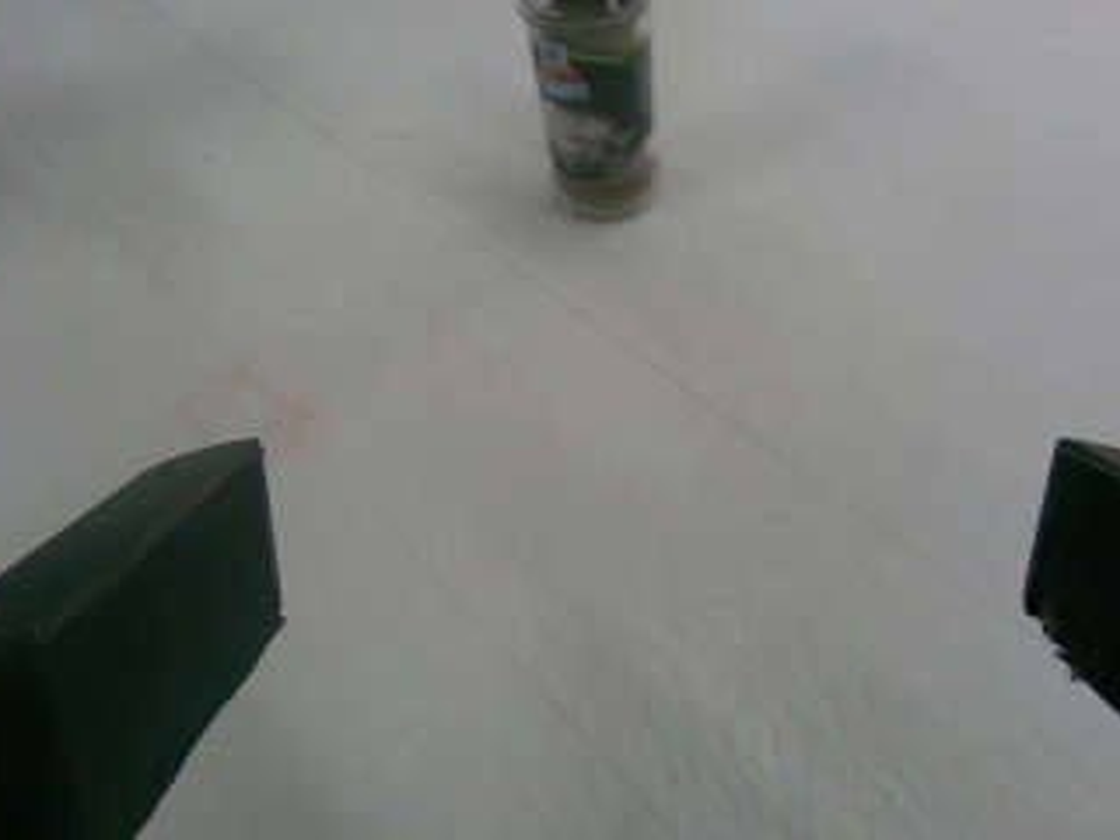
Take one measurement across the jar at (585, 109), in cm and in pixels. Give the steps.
Real span ~ 3.5 cm
Edges: (544, 111), (652, 107)
Span in the image = sqrt((652 - 544)**2 + (111 - 107)**2) = 108 px
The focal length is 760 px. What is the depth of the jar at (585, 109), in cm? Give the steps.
Depth = focal length * real span / span in the image = 760 * 3.5 / 108 = 24.6 cm
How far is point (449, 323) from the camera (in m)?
0.259
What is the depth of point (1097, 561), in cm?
8.0
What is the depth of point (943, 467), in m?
0.211
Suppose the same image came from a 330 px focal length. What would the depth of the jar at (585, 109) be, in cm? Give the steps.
Depth = focal length * real span / span in the image = 330 * 3.5 / 108 = 10.7 cm
